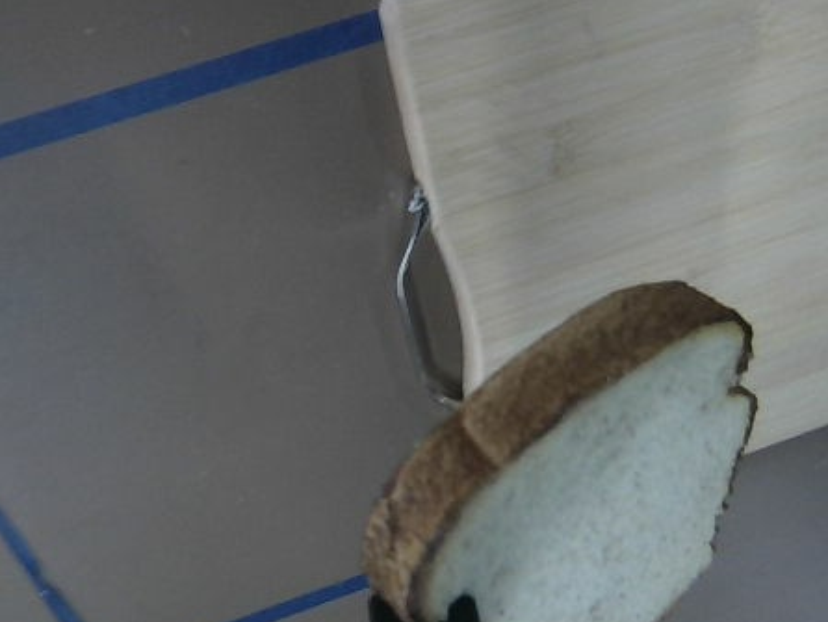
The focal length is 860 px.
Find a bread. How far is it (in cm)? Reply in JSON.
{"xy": [563, 504], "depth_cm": 15.7}
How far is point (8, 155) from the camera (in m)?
0.299
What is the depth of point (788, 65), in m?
0.325
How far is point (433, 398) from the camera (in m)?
0.386
